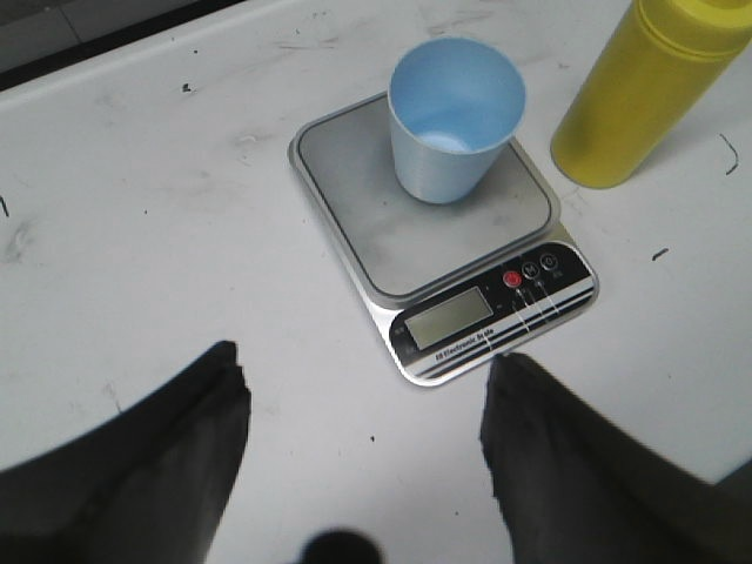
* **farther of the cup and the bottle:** The cup
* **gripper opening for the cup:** 7cm
